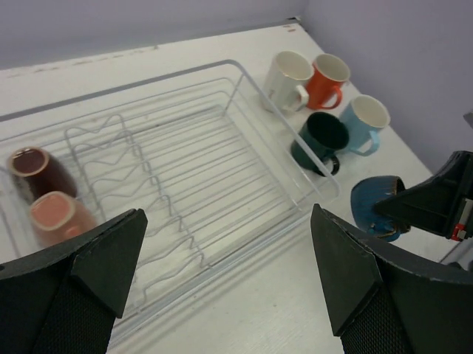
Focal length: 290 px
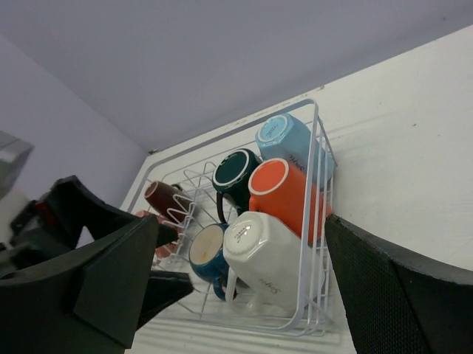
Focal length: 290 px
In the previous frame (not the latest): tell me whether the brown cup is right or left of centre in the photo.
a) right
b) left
b)
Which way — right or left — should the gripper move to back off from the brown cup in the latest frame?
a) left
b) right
b)
